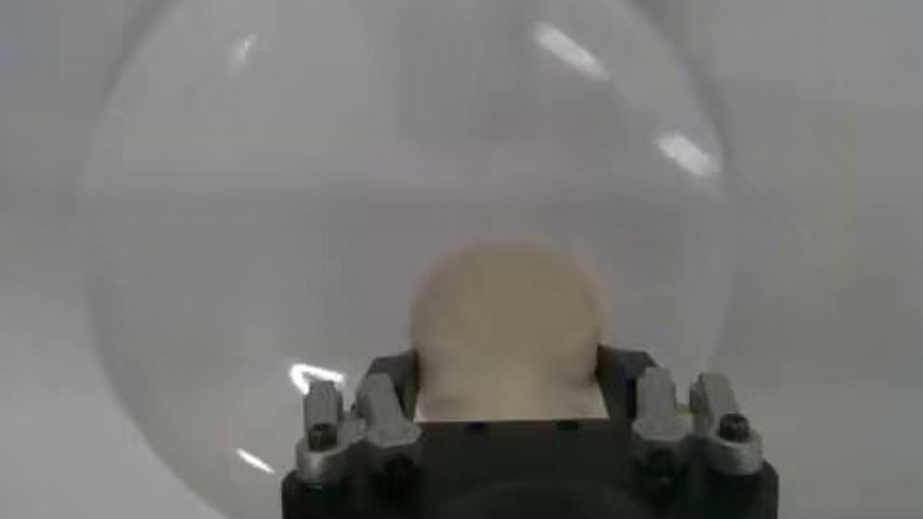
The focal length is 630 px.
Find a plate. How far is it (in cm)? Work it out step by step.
Pixel: (263, 192)
Opposite edges: (92, 300), (692, 85)
Span in pixels = √((692 − 92)² + (300 − 85)²) = 637 px
True span ≈ 31.8 cm
Depth = focal length × true span / span in pixels = 630 × 31.8 / 637 = 31.5 cm
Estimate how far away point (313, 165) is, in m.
0.324
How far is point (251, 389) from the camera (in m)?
0.316
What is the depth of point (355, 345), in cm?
32.4
